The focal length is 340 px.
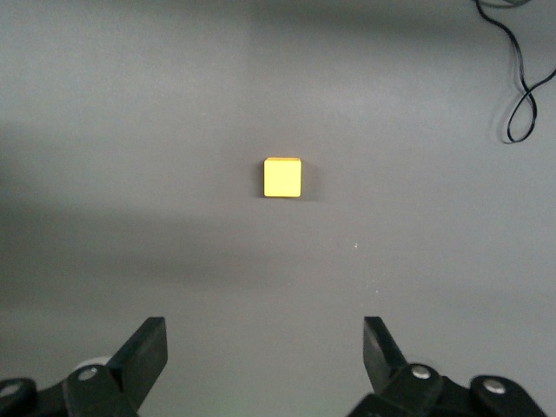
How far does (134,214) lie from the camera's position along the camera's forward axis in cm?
53.5

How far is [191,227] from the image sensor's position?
0.538 meters

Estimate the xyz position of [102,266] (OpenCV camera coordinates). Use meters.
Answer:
(-0.296, 0.094, 0.555)

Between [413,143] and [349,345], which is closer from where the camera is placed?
[413,143]

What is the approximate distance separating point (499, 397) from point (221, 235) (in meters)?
0.475

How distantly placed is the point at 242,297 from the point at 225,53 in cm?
38.1

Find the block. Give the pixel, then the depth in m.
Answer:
[282,177], 0.462 m

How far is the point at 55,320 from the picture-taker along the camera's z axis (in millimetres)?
578

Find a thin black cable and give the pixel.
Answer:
[519, 69]

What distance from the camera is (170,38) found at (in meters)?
0.477

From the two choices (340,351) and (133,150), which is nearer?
(133,150)

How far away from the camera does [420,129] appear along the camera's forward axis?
19.62 inches

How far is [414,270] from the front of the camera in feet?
1.796

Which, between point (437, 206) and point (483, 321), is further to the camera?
point (483, 321)

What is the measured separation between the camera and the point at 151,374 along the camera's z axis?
13.6 centimetres

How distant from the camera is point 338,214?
0.529 meters

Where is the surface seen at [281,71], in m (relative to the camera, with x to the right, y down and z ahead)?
(0.001, -0.200, 0.484)

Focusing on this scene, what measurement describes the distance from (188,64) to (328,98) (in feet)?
0.689

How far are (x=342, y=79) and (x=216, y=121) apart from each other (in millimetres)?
194
